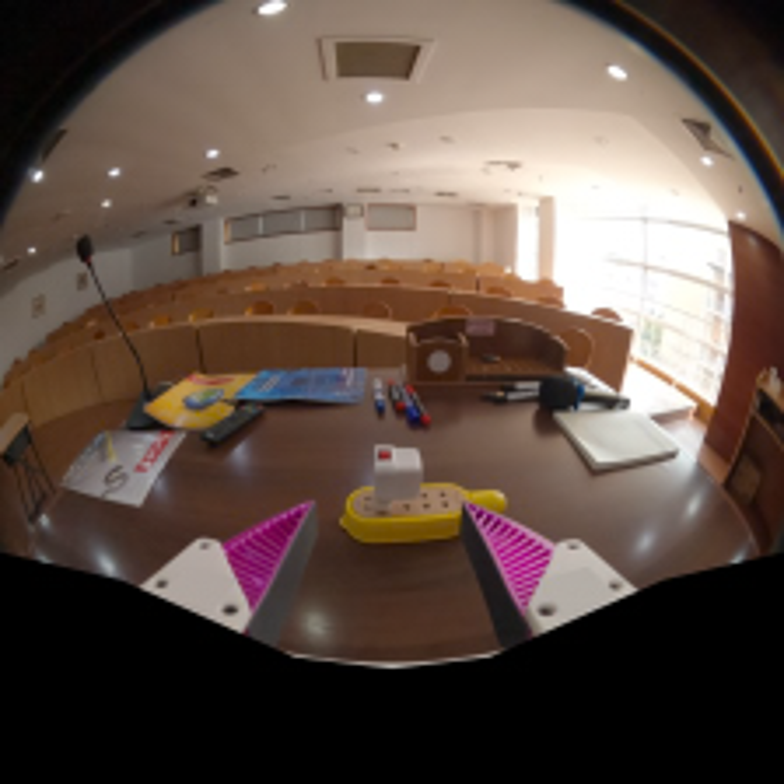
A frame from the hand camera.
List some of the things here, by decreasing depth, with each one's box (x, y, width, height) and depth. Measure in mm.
blue booklet: [234, 368, 134, 34]; 695 mm
wooden desk organizer: [406, 315, 161, 70]; 659 mm
yellow booklet: [144, 374, 112, 56]; 587 mm
black gooseneck microphone: [539, 378, 91, 32]; 573 mm
black remote control: [203, 402, 59, 42]; 522 mm
black gooseneck microphone: [77, 234, 84, 196]; 489 mm
white notebook: [553, 410, 126, 62]; 452 mm
yellow power strip: [340, 483, 168, 59]; 302 mm

